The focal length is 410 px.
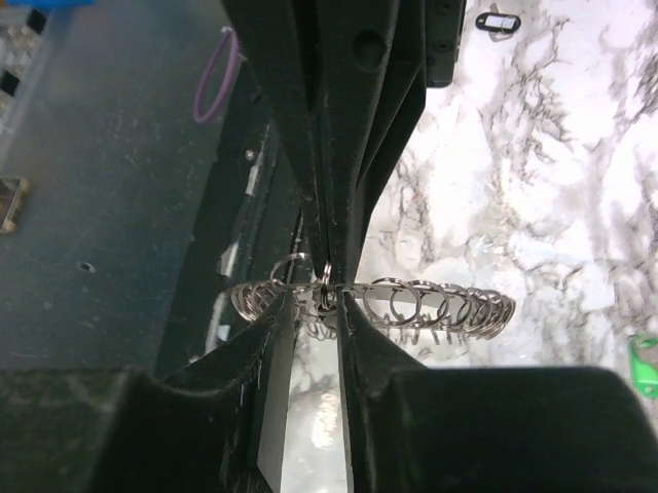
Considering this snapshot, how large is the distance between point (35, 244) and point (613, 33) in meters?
0.721

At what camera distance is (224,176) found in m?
0.478

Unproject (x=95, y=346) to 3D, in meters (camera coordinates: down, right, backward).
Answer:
(0.112, -0.270, -0.457)

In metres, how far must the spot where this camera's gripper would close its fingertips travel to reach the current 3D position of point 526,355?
0.276

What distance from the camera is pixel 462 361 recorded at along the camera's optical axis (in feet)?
1.183

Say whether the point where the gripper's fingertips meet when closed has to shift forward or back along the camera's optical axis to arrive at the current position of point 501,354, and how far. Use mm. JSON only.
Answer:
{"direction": "forward", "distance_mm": 205}

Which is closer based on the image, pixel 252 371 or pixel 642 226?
pixel 252 371

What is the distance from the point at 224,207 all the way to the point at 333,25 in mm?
393

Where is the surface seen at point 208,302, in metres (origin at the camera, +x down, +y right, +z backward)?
(0.058, -0.134, -0.437)

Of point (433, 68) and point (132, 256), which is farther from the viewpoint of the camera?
point (132, 256)

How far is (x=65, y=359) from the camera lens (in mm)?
461

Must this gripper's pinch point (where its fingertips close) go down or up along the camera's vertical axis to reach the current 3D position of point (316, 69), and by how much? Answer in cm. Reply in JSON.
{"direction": "up", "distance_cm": 6.7}

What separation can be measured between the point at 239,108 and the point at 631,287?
456 mm

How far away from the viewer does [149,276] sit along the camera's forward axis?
1.525 feet

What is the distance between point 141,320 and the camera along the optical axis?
45.1 cm

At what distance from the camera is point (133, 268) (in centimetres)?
47.4

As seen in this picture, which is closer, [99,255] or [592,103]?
[592,103]

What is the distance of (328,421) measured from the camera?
37.4 centimetres

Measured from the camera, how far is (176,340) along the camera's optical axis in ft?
1.422

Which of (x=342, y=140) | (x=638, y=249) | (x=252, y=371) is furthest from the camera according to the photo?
(x=638, y=249)

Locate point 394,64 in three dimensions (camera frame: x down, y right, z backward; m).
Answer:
(-0.057, 0.019, -0.124)

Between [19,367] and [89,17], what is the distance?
528 mm

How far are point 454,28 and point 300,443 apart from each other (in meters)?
0.361

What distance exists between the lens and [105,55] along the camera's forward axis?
1.946 feet

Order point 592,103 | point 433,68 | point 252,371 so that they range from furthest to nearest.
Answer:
point 592,103, point 433,68, point 252,371

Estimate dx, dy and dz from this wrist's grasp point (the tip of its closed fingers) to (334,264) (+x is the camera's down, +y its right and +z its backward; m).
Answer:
(-0.014, 0.007, 0.008)

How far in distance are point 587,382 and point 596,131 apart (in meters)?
0.445
